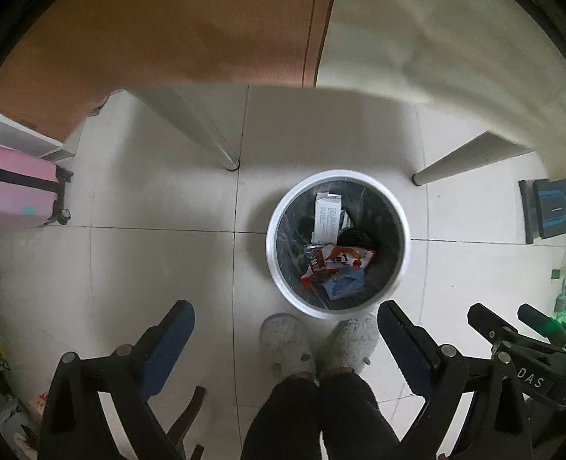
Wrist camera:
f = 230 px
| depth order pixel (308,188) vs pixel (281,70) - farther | pixel (308,188) |
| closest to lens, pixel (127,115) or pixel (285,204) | pixel (285,204) |
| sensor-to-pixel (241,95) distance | 64.0cm |
